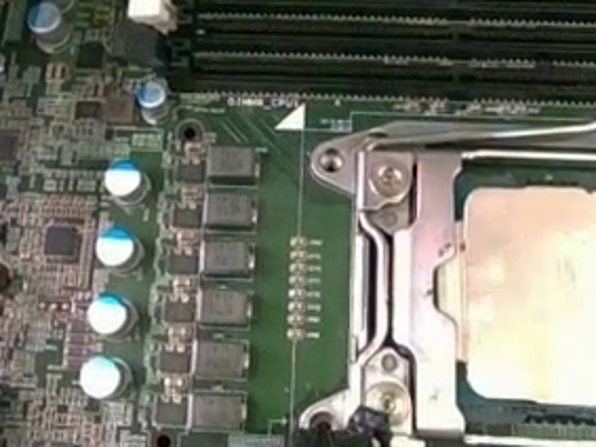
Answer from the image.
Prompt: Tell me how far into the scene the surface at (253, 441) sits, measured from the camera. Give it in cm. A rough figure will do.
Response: roughly 18 centimetres

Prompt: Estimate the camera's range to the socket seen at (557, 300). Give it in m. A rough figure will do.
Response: roughly 0.17 metres

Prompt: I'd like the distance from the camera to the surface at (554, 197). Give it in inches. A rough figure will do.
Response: roughly 7 inches

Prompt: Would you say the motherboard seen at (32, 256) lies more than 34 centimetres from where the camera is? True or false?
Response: false

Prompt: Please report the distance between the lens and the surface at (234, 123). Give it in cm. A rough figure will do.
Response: roughly 19 centimetres

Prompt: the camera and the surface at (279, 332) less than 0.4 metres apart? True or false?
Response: true

